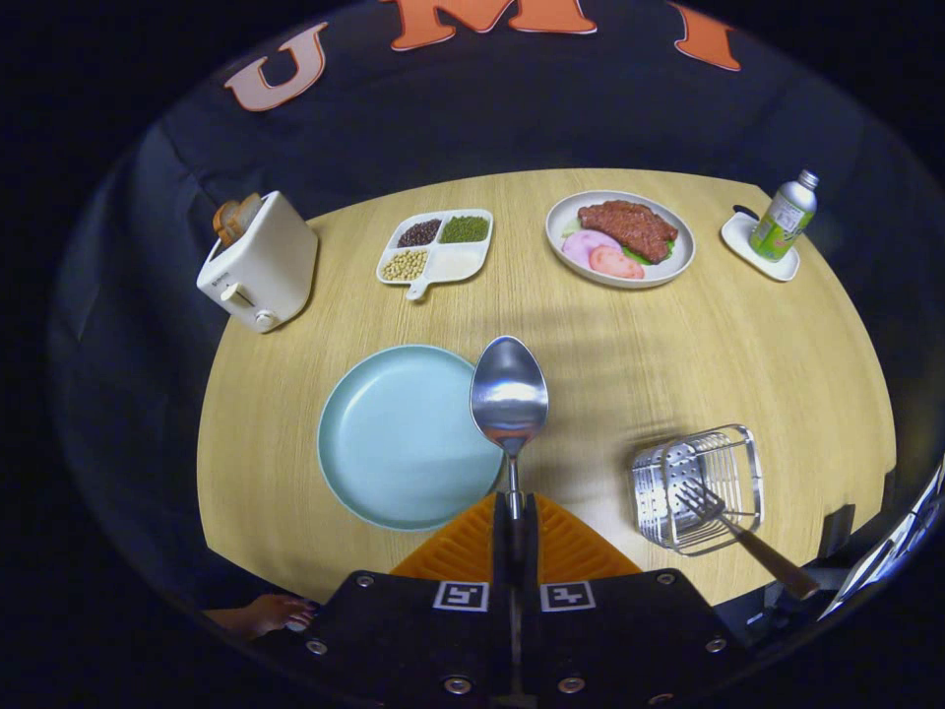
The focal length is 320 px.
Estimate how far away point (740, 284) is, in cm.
34.3
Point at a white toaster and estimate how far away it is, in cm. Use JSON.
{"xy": [257, 272], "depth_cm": 29.6}
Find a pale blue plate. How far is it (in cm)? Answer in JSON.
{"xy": [406, 454], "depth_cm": 29.9}
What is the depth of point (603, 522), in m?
0.259
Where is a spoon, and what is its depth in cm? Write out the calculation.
Pixel: (506, 390)
Edges: (485, 436), (546, 415)
Size in pixels = √((546 − 485)² + (436 − 415)²) = 65 px
Physical size ≈ 3.2 cm
Depth = focal length × physical size ÷ size in pixels = 320 × 3.2 ÷ 65 = 15.8 cm
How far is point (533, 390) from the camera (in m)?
0.157
